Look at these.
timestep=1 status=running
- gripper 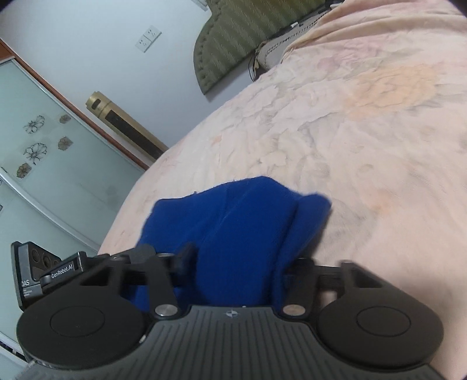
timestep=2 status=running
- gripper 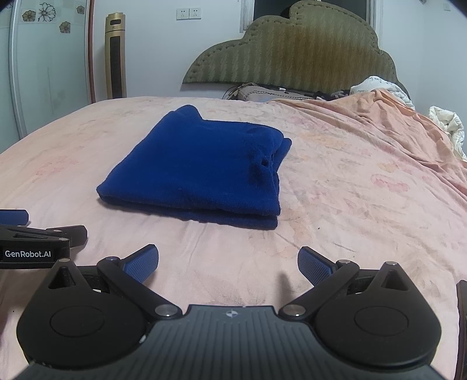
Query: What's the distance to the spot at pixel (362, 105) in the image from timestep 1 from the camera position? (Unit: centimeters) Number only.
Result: 15.9
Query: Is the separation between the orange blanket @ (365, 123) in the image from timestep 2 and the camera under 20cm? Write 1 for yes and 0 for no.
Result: 0
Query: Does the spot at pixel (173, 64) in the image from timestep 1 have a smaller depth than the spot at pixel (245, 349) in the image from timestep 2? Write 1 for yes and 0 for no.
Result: 0
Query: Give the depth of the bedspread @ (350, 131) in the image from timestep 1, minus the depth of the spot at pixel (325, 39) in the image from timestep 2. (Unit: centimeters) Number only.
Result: -103.2
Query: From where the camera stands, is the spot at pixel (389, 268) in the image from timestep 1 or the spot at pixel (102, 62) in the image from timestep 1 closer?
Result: spot at pixel (389, 268) in the image from timestep 1
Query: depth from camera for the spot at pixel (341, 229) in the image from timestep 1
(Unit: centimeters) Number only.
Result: 12.1
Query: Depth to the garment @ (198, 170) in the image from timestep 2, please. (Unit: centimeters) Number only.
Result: 25.3
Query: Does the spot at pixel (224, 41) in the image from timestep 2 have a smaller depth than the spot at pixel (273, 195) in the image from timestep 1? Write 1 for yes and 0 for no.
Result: 0
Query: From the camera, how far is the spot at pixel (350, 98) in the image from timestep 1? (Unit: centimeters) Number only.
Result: 17.7
